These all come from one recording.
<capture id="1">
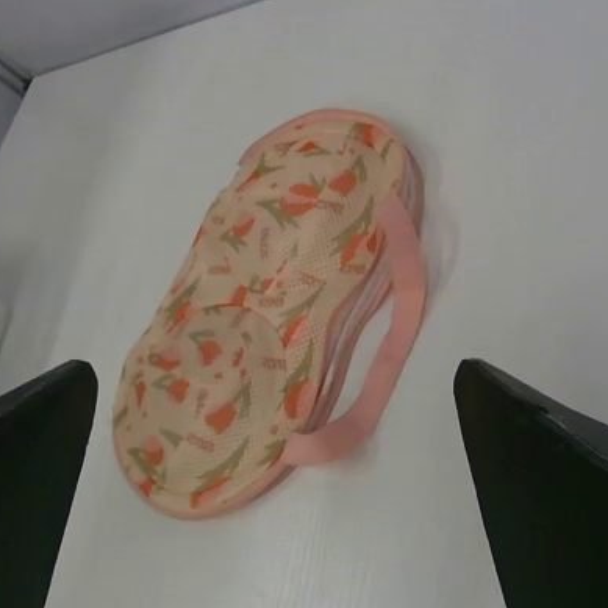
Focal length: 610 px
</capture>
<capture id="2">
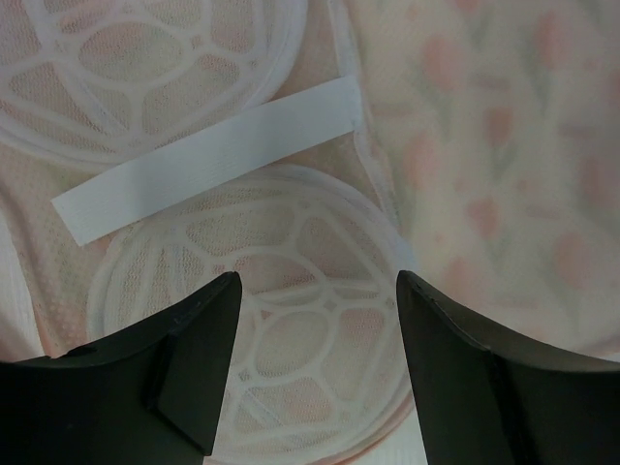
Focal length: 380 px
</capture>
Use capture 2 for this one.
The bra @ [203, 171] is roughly 2.6 cm across.
